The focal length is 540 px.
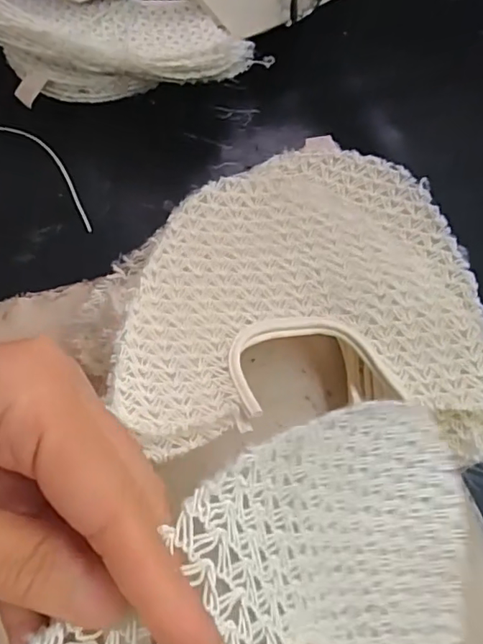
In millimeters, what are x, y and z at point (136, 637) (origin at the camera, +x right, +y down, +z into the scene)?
(-26, 77, 134)

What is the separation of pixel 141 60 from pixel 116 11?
2.15 inches

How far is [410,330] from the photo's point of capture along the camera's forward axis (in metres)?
0.299

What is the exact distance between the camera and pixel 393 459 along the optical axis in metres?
0.220

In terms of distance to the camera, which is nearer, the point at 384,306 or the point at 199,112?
the point at 384,306

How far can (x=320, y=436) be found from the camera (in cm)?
18.5

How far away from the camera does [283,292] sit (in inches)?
11.92

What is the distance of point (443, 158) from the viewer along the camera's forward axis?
1.466 ft

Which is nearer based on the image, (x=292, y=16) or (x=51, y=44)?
(x=51, y=44)

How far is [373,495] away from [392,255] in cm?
14.7

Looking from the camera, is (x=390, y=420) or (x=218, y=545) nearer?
(x=218, y=545)

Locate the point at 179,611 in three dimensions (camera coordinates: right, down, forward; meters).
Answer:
(-0.014, 0.063, 0.121)

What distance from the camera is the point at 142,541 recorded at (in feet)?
0.398

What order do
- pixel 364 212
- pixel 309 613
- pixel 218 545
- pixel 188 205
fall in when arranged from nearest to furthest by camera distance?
pixel 218 545 → pixel 309 613 → pixel 188 205 → pixel 364 212

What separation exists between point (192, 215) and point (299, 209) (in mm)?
66

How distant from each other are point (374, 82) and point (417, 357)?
261mm

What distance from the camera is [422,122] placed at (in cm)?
45.3

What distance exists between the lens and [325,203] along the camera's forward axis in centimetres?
32.6

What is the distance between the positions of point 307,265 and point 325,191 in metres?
0.052

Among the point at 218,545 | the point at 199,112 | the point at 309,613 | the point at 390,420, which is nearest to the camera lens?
the point at 218,545

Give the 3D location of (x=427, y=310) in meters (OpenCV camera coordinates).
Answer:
(0.100, -0.006, 0.303)

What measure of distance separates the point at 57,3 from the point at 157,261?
0.231 metres

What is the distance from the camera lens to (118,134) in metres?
0.399
